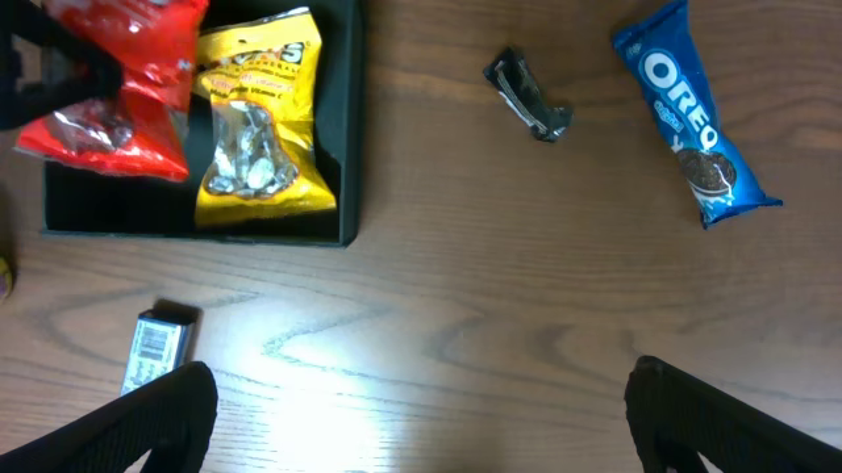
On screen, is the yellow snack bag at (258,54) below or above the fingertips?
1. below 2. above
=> 2
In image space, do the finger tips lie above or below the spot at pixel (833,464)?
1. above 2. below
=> 1
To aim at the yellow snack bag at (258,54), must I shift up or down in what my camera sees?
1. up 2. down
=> 1
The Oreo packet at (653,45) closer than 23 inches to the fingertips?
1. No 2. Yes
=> 2
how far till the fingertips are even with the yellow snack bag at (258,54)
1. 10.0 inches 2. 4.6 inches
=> 1
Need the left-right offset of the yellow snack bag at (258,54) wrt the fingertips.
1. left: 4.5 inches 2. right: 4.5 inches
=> 1
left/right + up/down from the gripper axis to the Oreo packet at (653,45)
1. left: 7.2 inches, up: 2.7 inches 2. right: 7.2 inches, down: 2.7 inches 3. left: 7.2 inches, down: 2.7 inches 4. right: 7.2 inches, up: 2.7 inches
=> 4
